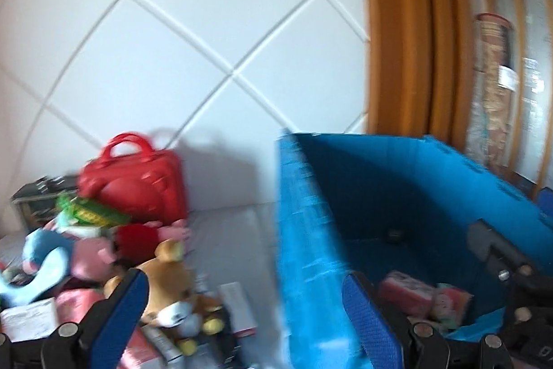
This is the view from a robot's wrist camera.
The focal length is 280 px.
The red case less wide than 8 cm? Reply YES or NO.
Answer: NO.
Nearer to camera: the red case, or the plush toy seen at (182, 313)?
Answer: The plush toy.
